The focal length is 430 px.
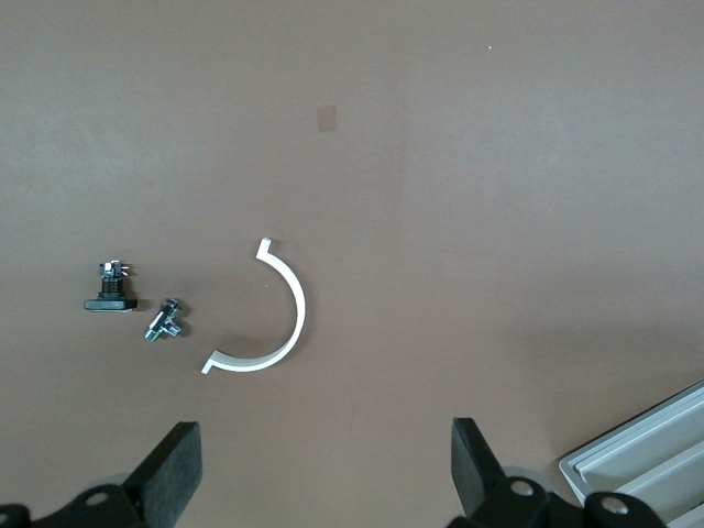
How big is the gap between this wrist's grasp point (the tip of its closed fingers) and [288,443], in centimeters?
46.7

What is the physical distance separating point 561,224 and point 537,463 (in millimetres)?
337

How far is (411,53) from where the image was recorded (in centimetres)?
51.0

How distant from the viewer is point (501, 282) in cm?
55.7

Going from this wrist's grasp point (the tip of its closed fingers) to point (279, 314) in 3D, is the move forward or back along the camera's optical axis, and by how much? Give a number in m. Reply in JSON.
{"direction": "forward", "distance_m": 0.394}

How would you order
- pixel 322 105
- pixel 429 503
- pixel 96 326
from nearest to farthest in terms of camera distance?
pixel 322 105
pixel 96 326
pixel 429 503

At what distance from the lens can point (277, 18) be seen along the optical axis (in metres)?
0.500

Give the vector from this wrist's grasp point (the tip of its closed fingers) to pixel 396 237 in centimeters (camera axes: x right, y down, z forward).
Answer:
(6.3, -10.3, 38.1)

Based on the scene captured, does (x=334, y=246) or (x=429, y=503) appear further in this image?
(x=429, y=503)

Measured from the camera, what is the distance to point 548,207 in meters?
0.543

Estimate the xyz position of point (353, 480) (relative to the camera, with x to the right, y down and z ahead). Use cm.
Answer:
(-0.3, 29.8, 59.8)

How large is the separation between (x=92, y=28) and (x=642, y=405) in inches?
33.80

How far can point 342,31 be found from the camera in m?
0.504

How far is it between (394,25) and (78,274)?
1.648ft

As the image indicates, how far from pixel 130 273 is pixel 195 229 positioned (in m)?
0.104

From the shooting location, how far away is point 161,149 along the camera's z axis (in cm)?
52.2

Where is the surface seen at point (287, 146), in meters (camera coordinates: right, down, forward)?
(-0.083, -0.150, 0.525)

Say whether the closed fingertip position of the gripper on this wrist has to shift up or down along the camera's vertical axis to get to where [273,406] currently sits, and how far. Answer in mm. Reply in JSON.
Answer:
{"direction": "down", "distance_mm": 125}

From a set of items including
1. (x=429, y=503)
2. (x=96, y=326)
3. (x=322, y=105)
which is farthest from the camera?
(x=429, y=503)

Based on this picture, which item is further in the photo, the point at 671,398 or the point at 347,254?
the point at 671,398

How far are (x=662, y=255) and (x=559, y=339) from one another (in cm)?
17.2

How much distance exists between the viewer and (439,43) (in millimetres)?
508

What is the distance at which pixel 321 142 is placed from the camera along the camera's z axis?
525 mm

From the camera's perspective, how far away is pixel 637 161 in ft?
1.756

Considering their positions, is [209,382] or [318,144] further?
[209,382]

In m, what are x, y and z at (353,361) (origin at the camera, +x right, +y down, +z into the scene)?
(-0.002, 0.124, 0.571)

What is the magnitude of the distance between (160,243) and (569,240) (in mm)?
526
